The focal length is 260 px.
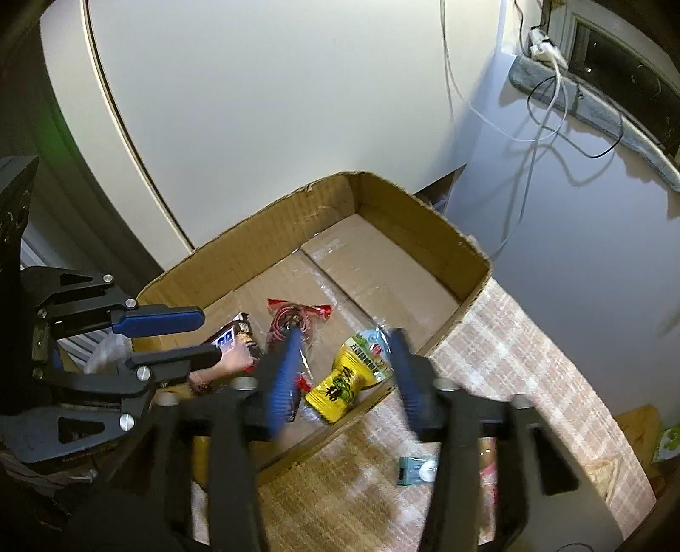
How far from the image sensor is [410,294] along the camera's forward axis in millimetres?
232

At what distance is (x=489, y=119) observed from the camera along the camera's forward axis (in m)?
0.458

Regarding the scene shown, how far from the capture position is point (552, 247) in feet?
1.574

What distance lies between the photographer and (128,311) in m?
0.110

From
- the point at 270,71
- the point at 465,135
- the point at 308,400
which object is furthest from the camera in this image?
the point at 465,135

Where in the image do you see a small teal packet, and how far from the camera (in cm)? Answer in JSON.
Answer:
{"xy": [415, 469], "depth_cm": 14.6}

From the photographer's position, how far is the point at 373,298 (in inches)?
9.06

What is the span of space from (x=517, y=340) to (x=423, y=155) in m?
0.368

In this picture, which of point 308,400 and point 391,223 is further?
point 391,223

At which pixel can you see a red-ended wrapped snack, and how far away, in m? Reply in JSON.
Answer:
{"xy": [293, 319], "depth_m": 0.189}

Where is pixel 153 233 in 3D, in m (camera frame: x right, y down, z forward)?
(-0.186, -0.034, 0.208)

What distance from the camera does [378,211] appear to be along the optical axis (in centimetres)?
26.8

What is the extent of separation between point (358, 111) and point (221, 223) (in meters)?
0.214

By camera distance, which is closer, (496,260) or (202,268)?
(202,268)

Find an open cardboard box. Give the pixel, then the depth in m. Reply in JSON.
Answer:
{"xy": [404, 212], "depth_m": 0.238}

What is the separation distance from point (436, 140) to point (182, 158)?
1.406 ft

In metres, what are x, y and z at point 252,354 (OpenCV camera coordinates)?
(-0.066, 0.063, 0.177)

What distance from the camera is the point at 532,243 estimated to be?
1.735ft

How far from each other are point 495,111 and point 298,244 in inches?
20.90

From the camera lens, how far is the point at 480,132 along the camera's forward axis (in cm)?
50.1

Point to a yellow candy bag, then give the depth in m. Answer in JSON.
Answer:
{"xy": [344, 382], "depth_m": 0.168}

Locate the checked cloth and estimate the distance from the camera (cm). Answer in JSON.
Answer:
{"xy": [510, 361], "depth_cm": 19.1}

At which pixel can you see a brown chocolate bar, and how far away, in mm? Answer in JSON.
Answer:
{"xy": [234, 336], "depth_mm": 181}
